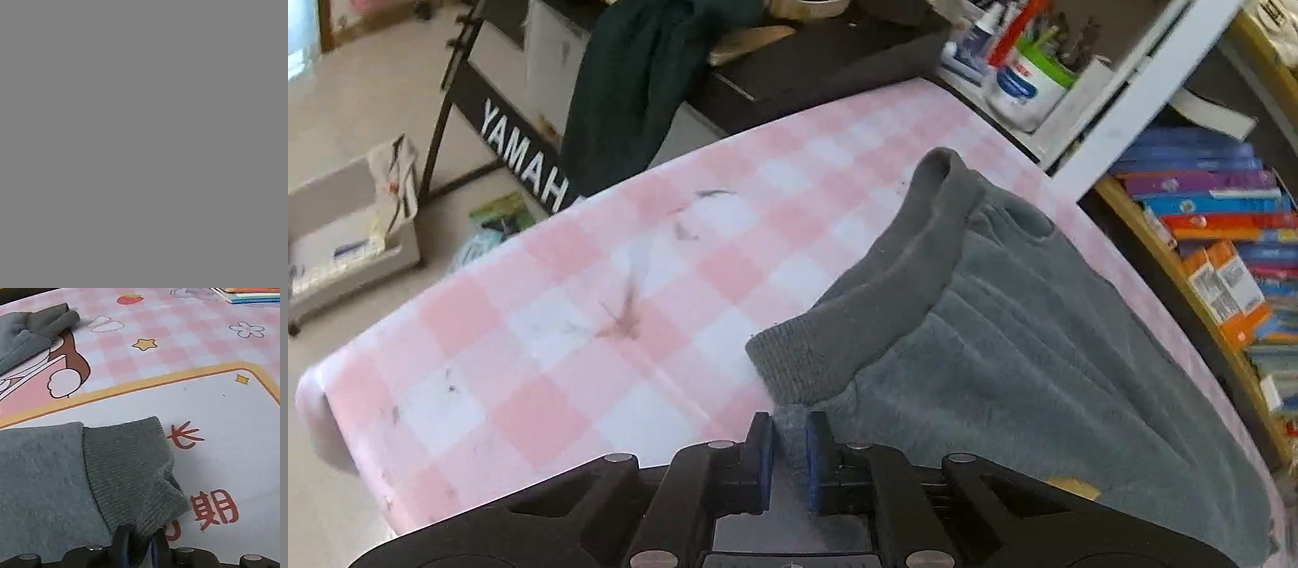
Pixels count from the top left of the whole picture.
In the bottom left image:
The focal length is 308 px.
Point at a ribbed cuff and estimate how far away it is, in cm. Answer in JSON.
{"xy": [133, 473], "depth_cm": 16.5}
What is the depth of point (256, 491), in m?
0.194
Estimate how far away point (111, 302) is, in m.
0.400
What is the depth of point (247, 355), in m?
0.292
